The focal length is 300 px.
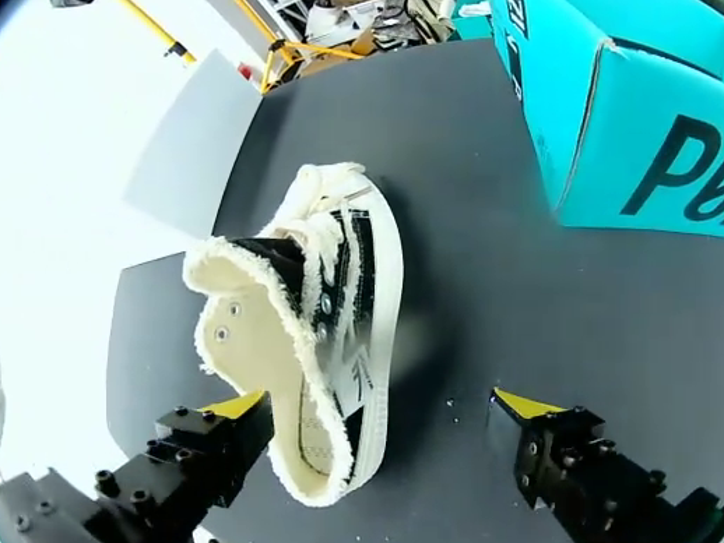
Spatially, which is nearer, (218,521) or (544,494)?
(544,494)

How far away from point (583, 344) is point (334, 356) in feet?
0.541

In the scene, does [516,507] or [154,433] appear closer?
[516,507]

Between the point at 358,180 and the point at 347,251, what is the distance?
6.3 centimetres

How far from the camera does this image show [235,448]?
72 mm

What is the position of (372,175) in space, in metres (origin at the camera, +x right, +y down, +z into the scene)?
(0.009, -0.093, 0.273)

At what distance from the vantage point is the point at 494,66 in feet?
0.854

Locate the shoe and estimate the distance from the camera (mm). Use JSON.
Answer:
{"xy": [313, 323], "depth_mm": 132}

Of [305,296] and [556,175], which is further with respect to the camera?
[556,175]

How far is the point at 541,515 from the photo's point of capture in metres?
0.121

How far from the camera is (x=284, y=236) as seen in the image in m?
0.174

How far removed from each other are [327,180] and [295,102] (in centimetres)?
27.1

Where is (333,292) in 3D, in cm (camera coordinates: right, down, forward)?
(-1.6, 1.1, 16.1)

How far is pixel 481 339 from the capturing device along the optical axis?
0.187 metres

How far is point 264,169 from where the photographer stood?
351mm

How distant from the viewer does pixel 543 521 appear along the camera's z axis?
0.391ft

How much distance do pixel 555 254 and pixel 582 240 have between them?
0.087ft

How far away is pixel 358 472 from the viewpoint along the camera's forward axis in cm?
15.8

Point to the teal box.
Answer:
[661,116]
